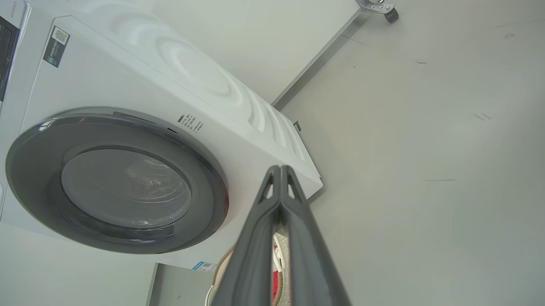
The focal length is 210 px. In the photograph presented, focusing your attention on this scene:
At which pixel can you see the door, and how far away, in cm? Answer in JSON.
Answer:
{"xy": [114, 178], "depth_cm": 51.6}

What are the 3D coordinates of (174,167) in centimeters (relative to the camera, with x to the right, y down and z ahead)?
(-23.4, -0.5, 50.6)

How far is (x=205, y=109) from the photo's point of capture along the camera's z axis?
47.2cm

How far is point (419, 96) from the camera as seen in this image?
1.962 feet

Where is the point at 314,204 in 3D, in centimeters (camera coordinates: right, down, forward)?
(15.0, 12.0, 72.1)

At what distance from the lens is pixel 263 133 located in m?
0.65

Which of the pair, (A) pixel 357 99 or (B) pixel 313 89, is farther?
(B) pixel 313 89

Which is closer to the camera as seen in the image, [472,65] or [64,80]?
[64,80]

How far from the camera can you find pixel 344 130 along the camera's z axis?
0.78m

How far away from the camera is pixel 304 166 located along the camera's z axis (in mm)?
697

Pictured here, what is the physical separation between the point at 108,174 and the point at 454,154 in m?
0.82

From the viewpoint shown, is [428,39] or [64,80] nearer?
[64,80]

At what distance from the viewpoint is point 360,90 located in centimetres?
80.5

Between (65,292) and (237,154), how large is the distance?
1395 mm

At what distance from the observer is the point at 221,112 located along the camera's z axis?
1.711ft

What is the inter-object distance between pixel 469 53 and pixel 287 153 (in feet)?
1.86

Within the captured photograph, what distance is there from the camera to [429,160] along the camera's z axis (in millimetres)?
500

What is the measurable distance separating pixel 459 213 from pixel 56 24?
0.81 metres
